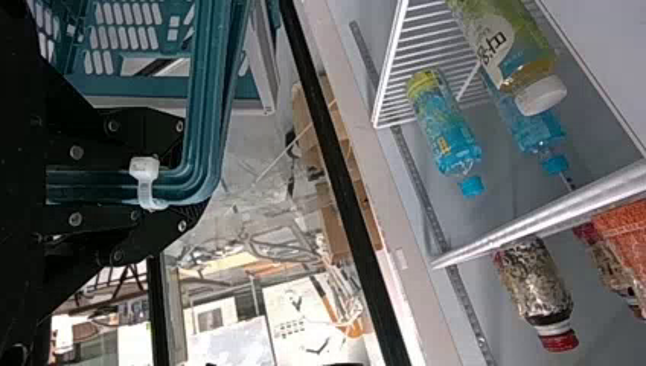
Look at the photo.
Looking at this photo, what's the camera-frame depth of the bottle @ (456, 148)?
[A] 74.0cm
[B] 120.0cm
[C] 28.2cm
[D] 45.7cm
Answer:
D
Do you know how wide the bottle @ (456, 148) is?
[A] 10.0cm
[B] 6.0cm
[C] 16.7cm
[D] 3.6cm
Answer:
B
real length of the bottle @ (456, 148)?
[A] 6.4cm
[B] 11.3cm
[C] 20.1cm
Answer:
C
